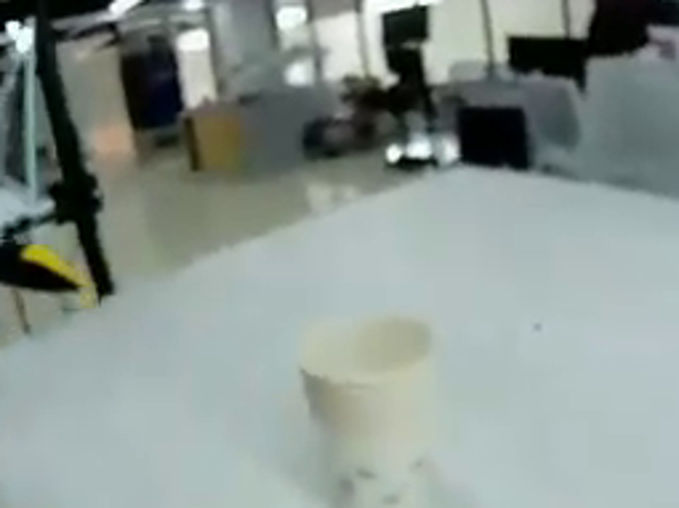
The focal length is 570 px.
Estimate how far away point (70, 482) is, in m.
0.400
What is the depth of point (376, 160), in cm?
515.7
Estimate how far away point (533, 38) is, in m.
4.299
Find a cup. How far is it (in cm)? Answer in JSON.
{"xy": [387, 384], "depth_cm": 28.3}
